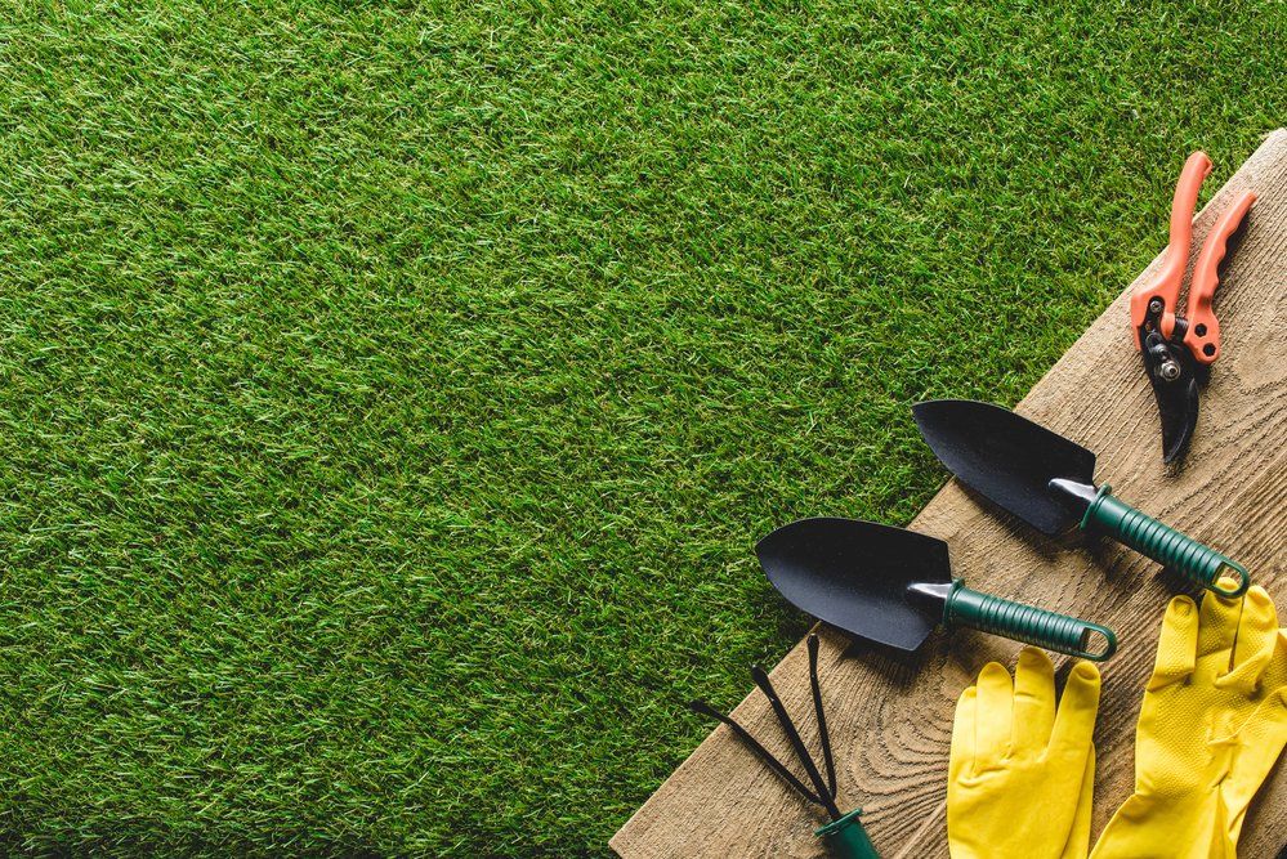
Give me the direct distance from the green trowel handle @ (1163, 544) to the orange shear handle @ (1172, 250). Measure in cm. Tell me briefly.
approx 20.3 cm

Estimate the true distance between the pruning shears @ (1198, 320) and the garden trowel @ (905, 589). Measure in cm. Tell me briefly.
Looks like 25.9 cm.

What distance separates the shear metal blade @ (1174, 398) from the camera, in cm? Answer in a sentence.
The shear metal blade @ (1174, 398) sits about 73.0 cm away.

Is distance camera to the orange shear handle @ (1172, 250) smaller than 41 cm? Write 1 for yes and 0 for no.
0

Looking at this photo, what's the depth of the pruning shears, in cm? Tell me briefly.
Looks like 72.5 cm.

